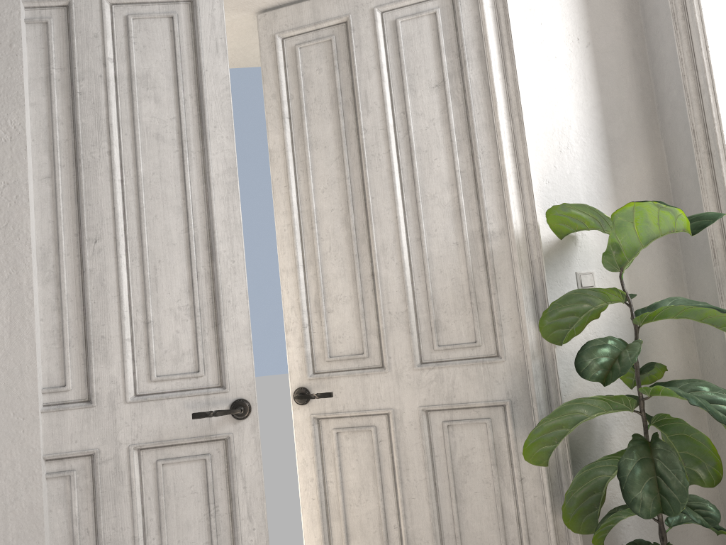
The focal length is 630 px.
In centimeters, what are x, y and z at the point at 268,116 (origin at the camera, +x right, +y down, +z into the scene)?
(-44, -76, 295)

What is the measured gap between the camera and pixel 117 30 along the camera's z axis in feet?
8.36

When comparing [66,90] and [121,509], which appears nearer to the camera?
[121,509]

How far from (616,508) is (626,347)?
0.60m

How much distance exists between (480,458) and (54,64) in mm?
2328

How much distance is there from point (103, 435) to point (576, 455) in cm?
182

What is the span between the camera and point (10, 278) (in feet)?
7.73

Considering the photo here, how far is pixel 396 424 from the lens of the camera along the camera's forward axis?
266 cm

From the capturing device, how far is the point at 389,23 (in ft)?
9.27

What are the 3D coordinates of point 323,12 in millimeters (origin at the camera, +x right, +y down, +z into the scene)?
(-182, -1226, 2907)

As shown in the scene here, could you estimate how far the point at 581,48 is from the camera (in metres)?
2.70

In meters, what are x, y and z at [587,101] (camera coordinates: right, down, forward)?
(0.95, -0.75, 2.67)

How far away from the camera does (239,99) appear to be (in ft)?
130

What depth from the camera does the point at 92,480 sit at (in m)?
2.33

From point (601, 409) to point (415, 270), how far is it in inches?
36.7

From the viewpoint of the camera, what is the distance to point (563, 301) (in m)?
2.34

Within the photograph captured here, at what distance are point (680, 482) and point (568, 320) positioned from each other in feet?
2.26

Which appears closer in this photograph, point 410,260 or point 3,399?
point 3,399

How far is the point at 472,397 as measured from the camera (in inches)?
101

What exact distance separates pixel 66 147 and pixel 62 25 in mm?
505

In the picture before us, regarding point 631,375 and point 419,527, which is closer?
point 631,375

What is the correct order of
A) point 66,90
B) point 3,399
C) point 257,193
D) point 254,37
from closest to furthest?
point 3,399 < point 66,90 < point 254,37 < point 257,193

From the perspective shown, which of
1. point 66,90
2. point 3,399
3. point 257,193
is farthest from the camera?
point 257,193
